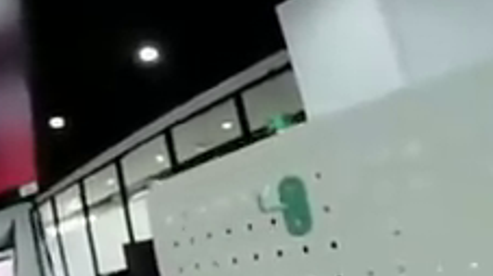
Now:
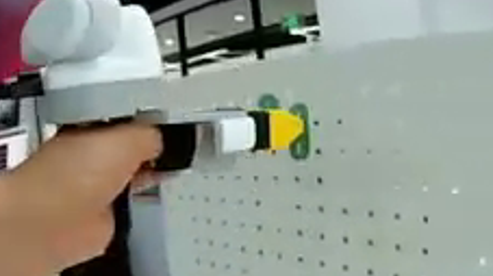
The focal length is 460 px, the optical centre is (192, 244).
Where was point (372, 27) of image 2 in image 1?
[360, 110]
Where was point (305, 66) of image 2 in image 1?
[331, 136]
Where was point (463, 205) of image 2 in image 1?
out of view
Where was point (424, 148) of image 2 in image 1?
out of view
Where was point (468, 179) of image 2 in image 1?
out of view
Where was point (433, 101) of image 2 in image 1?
out of view
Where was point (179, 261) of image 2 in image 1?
out of view
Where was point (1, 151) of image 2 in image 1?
out of view
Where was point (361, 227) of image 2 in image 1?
out of view
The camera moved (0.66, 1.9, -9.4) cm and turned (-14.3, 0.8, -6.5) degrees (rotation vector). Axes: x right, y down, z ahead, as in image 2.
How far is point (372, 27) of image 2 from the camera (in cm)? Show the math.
Match in image 1: (360, 110)
Lens distortion: too large to triangulate
Depth ≈ 232.6 cm
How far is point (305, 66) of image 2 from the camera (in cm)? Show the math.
Match in image 1: (331, 136)
Lens distortion: too large to triangulate
Depth ≈ 37.7 cm
